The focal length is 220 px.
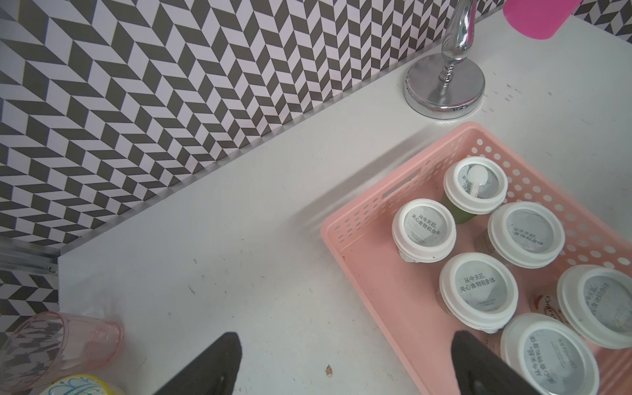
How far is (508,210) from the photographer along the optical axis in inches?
10.19

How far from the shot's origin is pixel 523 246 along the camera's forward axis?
247mm

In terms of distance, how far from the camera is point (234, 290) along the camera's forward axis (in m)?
0.326

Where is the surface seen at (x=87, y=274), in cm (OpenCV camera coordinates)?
(-40.0, 9.9, 36.0)

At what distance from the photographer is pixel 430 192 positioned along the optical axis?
353 mm

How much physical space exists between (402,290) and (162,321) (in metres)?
0.346

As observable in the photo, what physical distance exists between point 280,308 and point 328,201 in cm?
16.8

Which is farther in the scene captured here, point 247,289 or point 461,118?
point 461,118

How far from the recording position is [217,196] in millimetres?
396

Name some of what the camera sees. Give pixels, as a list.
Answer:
- clear pinkish glass (61, 342)

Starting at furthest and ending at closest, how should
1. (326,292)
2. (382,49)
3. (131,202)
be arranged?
1. (382,49)
2. (131,202)
3. (326,292)

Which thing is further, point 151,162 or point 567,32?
point 567,32

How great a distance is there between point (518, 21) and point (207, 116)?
0.503 metres

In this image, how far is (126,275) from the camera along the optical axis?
13.90 inches

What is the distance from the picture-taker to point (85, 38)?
9.77 inches

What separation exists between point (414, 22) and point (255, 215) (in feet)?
1.580

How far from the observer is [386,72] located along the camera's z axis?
49.6cm

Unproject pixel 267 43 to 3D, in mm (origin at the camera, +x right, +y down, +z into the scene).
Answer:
(-99, -242, 344)
